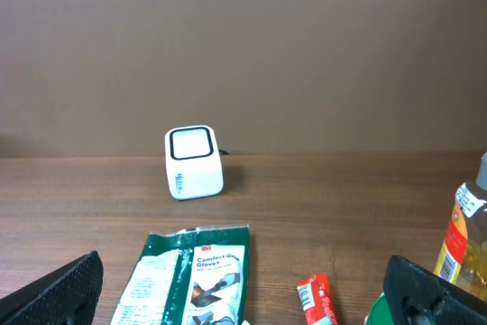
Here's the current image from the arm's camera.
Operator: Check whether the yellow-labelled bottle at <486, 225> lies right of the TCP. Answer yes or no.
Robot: yes
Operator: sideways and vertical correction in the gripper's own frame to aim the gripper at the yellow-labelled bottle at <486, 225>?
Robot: Move 18.2 centimetres to the right and 6.3 centimetres down.
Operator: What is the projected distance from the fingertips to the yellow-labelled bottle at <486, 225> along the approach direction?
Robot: About 10.8 centimetres along the axis.
